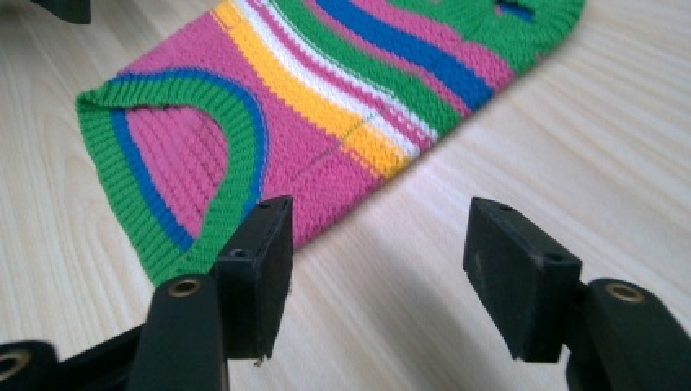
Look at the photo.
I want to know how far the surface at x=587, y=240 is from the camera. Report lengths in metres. Approx. 0.127 metres
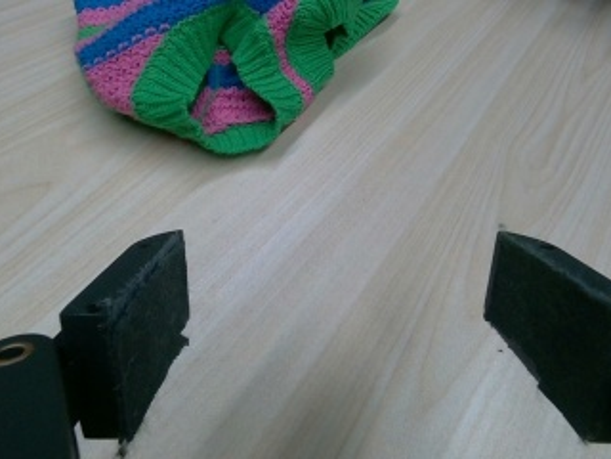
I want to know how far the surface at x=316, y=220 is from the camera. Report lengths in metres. Approx. 0.174 metres
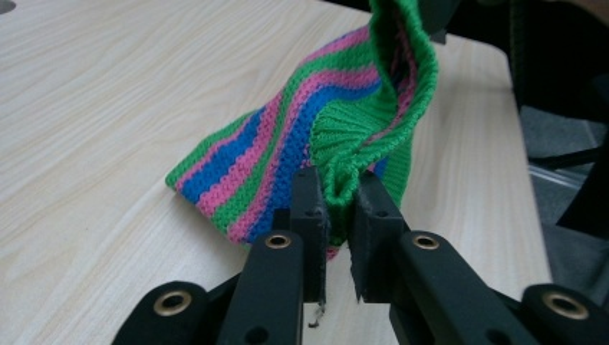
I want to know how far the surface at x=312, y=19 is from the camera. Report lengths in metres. Approx. 0.374 metres
